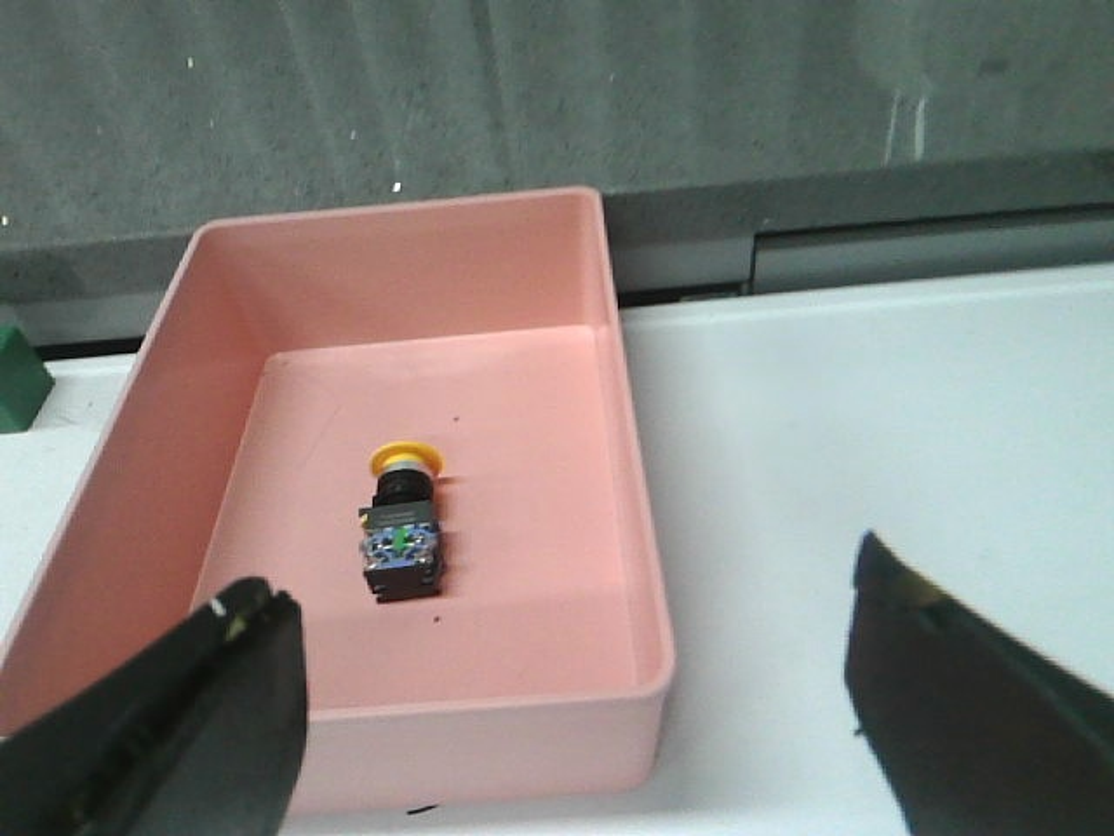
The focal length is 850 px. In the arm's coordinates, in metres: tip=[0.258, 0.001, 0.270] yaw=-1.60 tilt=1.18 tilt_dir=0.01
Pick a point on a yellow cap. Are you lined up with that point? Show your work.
Yellow cap: pixel (401, 451)
Going straight down, the gripper lands: below the picture
Error right in the picture ≈ -0.110 m
Error up in the picture ≈ 0.251 m
Picture right, in the arm's axes = (cos(yaw), sin(yaw)) = (cos(-1.60), sin(-1.60)) = (-0.029, -1.000)
Picture up, in the arm's axes = (-sin(yaw), cos(yaw)) = (1.000, -0.029)
Move = error right × picture right + error up × picture up = -0.110 × (-0.029, -1.000) + 0.251 × (1.000, -0.029) = (0.254, 0.103) m
Target = tip + move = (0.258, 0.001) + (0.254, 0.103) = (0.512, 0.104) m
Length of the move = √(0.254² + 0.103²) = 0.274 m
Lined up (within 0.02 m)? 0.274 ≥ 0.02, so no
